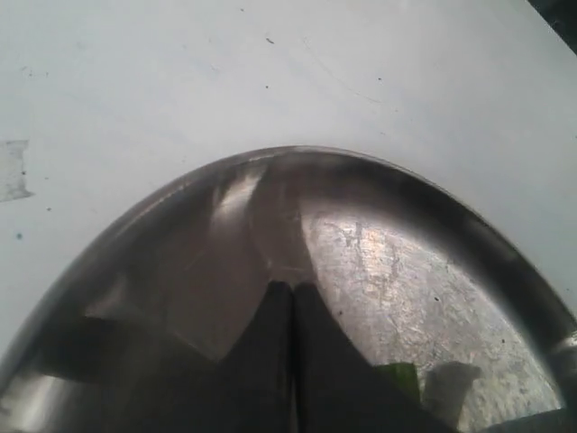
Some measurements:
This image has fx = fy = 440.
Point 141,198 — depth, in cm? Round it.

14

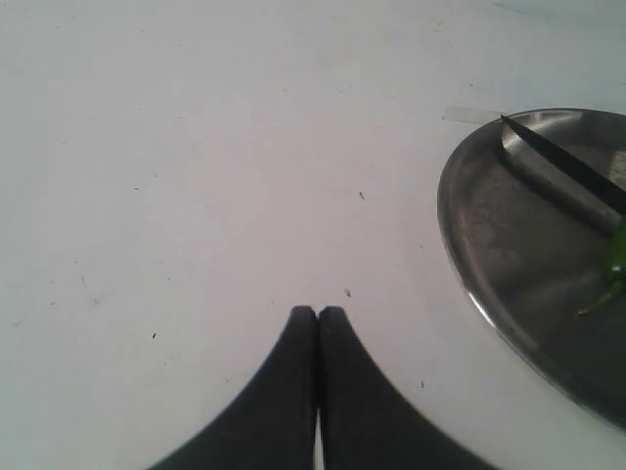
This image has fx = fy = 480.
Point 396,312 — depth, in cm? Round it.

25

